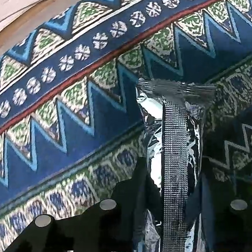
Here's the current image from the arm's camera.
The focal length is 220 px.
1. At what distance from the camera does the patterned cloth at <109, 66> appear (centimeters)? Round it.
13 cm
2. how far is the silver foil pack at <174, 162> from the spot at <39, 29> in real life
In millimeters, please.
125 mm
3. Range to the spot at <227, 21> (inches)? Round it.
5 in
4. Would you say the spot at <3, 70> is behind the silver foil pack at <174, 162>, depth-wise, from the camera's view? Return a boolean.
true
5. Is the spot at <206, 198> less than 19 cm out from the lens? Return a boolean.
true
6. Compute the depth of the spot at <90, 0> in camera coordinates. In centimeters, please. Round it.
13 cm
